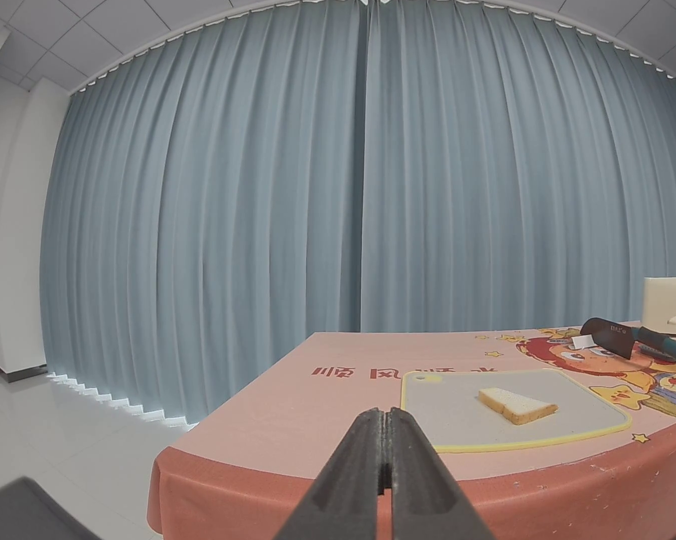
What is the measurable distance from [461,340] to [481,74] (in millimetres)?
1555

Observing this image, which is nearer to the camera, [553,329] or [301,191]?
[553,329]

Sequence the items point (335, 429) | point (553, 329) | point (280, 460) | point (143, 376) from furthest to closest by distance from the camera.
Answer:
point (143, 376)
point (553, 329)
point (335, 429)
point (280, 460)

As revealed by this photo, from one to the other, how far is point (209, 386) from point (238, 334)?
386 mm

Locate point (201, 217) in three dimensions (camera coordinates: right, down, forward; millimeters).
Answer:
(-765, -295, 1396)

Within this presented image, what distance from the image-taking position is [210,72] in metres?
1.474

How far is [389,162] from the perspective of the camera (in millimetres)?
1246

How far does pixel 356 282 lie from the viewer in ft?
4.024

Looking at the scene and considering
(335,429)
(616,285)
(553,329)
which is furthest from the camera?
(616,285)

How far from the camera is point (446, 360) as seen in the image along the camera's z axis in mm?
443

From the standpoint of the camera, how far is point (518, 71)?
44.80 inches

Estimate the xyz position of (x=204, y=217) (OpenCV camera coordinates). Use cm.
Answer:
(-74.9, -29.1, 139.1)

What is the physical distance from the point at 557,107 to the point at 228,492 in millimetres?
2022

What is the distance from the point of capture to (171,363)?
4.672 feet

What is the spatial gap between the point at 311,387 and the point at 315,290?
0.911m

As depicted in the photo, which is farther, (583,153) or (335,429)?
(583,153)

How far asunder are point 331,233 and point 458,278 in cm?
64.4

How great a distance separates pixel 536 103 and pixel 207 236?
2.038 m

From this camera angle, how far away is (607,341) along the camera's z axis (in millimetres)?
349

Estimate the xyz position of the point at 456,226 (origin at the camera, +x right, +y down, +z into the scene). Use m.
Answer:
(0.566, -0.213, 1.170)

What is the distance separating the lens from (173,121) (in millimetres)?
1482

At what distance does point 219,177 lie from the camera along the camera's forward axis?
1403 mm
